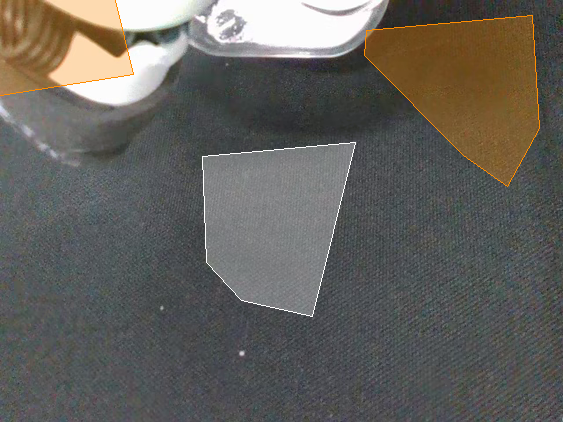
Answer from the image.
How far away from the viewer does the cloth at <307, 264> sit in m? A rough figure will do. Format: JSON {"answer_m": 0.12}
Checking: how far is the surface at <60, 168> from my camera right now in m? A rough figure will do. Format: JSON {"answer_m": 0.15}
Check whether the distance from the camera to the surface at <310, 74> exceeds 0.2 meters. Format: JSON {"answer": false}
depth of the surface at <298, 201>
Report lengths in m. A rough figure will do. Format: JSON {"answer_m": 0.13}
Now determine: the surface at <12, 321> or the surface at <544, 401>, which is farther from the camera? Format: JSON {"answer": "surface at <12, 321>"}
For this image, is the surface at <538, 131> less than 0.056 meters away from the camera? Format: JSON {"answer": false}
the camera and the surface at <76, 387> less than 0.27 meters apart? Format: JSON {"answer": true}
